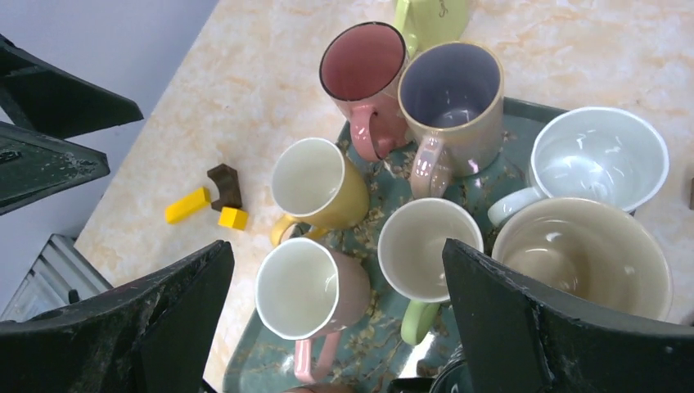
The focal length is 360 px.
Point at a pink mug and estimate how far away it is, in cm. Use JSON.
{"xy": [365, 56], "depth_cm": 36.8}
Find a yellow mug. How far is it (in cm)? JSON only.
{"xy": [319, 186], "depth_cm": 40.5}
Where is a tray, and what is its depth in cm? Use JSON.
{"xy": [376, 359], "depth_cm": 36.4}
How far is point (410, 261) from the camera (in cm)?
30.8
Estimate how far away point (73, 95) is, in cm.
23.8
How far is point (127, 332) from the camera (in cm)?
7.6
